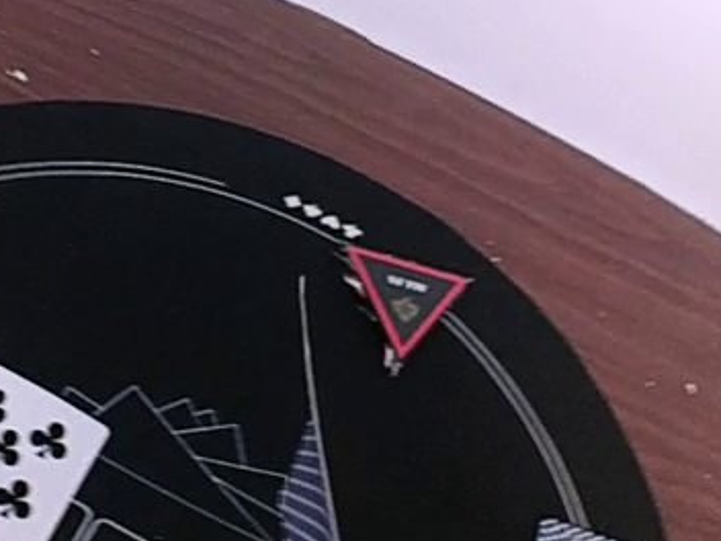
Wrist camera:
How far from the camera would you say point [439, 91] is (inches)? Answer in a sentence. -> Point [439, 91] lies at roughly 17.7 in from the camera.
Where along the depth axis is point [109, 138], counting from the camera (inches)? Answer in a sentence. -> Relative to the camera, point [109, 138] sits at a depth of 12.9 in.
Check: point [670, 173] nearer than 9 in to camera? Return a boolean. -> False
